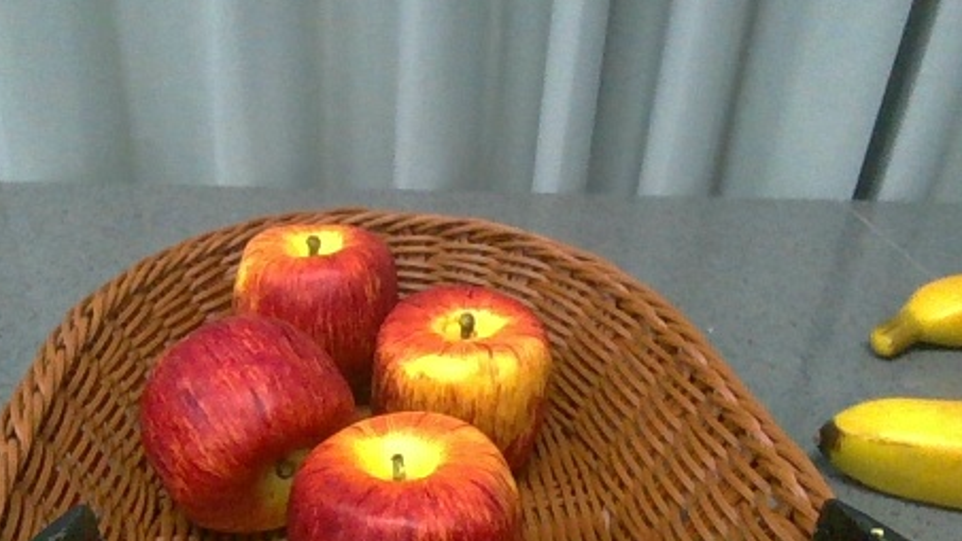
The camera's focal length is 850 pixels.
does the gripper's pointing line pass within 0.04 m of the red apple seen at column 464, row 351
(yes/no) no
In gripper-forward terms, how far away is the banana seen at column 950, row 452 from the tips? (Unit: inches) 7.0 in
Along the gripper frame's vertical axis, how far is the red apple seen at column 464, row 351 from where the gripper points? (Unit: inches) down: 3.1 in
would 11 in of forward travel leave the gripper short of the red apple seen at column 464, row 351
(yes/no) no
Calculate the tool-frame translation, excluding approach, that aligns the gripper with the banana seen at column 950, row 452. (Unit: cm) right: 21.4 cm, down: 13.0 cm
